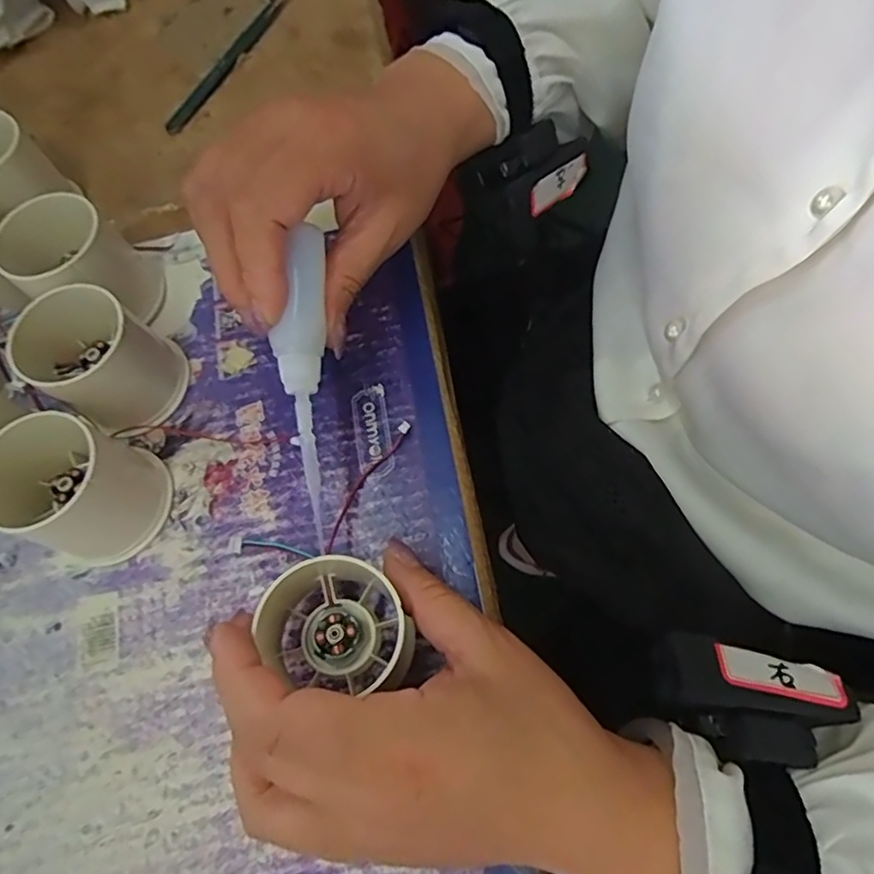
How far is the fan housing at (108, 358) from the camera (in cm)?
28.5
